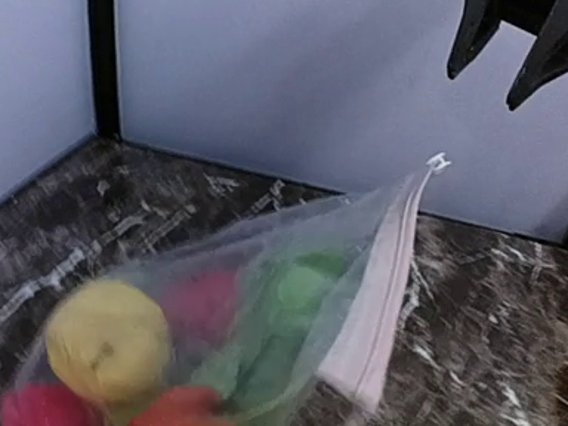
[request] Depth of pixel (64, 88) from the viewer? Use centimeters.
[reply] 66.6
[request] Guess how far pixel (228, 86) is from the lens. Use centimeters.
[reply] 69.7
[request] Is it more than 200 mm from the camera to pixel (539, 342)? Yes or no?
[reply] Yes.
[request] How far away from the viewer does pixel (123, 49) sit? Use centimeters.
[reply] 71.6
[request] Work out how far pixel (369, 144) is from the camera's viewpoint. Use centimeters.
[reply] 68.0
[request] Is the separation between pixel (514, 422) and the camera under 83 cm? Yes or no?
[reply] Yes.
